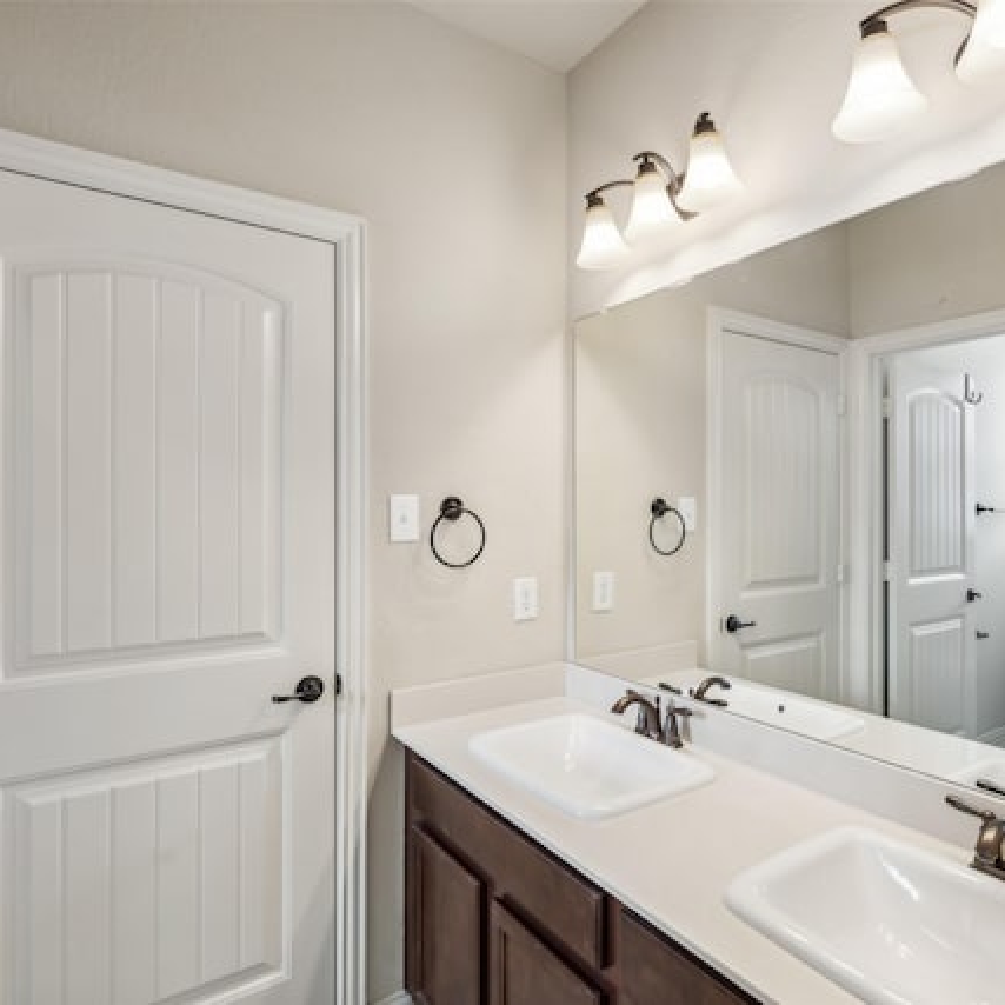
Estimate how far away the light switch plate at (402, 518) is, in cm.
182.4
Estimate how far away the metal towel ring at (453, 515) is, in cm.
188.8
